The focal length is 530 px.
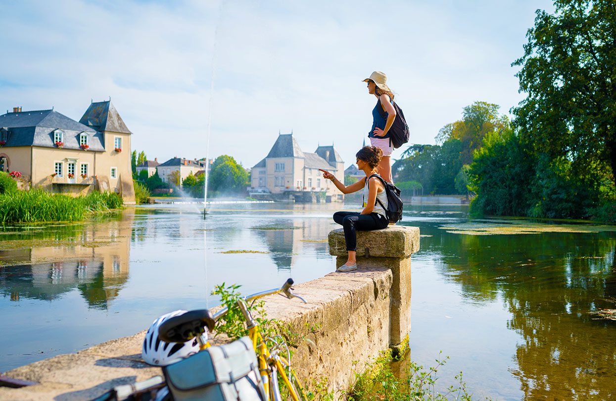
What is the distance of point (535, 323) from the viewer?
6816mm

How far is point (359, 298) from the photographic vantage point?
4.64m

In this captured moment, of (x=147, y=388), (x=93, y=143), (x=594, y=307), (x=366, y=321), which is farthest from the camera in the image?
(x=93, y=143)

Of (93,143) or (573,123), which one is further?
(93,143)

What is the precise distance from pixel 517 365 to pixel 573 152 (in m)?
27.5

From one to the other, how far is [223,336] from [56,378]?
944 mm

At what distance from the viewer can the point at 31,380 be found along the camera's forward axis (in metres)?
2.09

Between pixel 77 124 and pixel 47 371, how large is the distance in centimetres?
5487

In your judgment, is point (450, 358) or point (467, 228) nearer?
point (450, 358)

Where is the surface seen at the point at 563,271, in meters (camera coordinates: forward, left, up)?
(11.28, -5.40, -1.49)

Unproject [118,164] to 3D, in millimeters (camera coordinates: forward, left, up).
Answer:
(53781, 19073, 3620)

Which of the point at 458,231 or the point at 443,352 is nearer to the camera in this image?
the point at 443,352

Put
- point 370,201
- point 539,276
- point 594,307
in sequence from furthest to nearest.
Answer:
point 539,276, point 594,307, point 370,201

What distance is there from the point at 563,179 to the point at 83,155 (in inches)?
1626

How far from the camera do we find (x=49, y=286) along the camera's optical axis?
28.2 ft

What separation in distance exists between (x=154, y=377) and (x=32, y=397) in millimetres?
416

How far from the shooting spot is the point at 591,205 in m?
32.8

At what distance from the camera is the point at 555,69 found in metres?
28.6

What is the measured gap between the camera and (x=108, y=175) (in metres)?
53.2

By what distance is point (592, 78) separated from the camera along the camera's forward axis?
28.2 meters

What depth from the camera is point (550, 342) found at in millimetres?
5953

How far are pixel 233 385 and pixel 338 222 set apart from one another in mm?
4546

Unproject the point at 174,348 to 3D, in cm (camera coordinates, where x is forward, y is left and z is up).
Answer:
(229, 57, -64)
